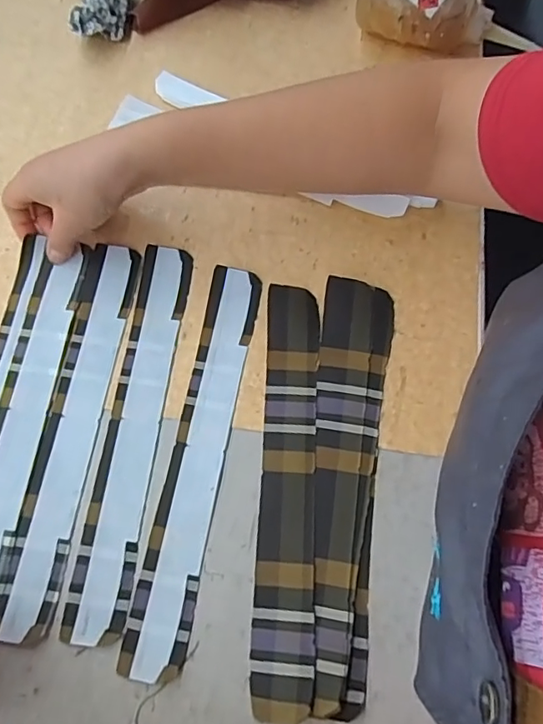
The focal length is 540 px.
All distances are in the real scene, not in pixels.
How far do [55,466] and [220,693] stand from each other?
169 millimetres

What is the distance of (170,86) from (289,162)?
18.8 cm

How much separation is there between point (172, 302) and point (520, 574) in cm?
28.0

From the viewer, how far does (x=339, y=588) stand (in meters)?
0.333

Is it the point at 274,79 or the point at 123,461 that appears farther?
the point at 274,79

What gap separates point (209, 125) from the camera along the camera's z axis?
326 millimetres

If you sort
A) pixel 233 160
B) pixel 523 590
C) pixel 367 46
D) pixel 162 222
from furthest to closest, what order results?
pixel 367 46, pixel 162 222, pixel 233 160, pixel 523 590

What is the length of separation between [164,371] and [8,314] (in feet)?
0.410

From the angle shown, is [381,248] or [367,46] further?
[367,46]

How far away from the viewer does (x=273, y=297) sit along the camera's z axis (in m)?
0.389

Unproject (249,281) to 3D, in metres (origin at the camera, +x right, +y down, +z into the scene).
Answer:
(-0.016, -0.062, 0.397)

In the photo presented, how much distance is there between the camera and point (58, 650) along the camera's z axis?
0.333 m

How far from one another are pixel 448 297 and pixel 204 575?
0.824 ft

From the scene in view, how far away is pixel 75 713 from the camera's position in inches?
12.75

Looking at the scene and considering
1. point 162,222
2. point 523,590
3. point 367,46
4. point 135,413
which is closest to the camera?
point 523,590

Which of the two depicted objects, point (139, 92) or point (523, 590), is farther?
point (139, 92)

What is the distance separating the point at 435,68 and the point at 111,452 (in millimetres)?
317

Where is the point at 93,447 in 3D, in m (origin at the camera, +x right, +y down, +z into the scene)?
(-0.119, 0.055, 0.369)

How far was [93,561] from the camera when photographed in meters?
0.347

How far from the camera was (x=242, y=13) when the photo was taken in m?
0.478

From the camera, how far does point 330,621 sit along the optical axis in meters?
0.326

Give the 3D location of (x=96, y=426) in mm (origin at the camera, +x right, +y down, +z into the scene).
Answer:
(-118, 41, 373)

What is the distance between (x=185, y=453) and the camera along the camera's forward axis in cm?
36.4
